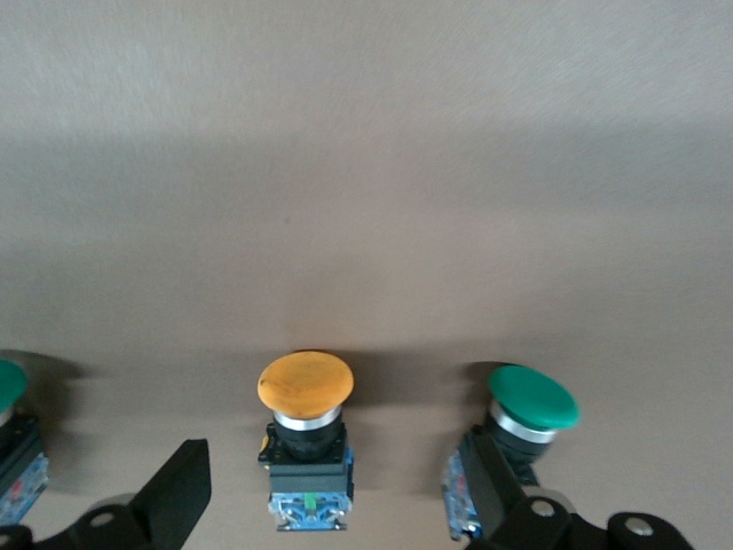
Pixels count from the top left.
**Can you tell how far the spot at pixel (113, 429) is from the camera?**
0.213 m.

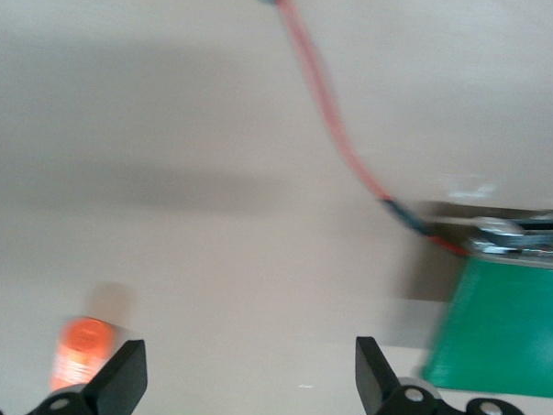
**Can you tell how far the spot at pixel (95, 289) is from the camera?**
0.379 m.

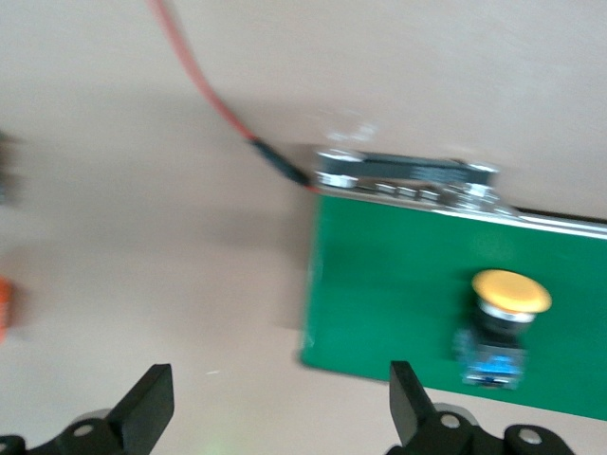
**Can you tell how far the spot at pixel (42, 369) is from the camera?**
0.456 m.

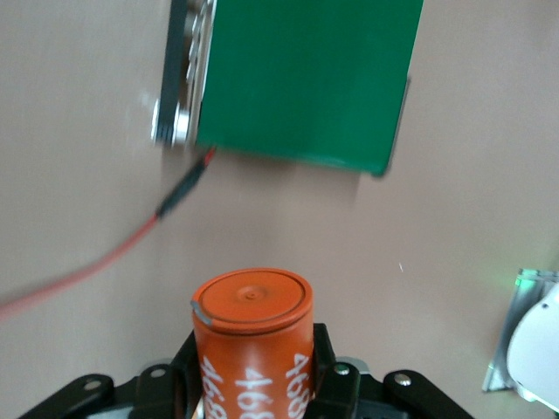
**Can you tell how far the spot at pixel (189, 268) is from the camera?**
0.303 m.

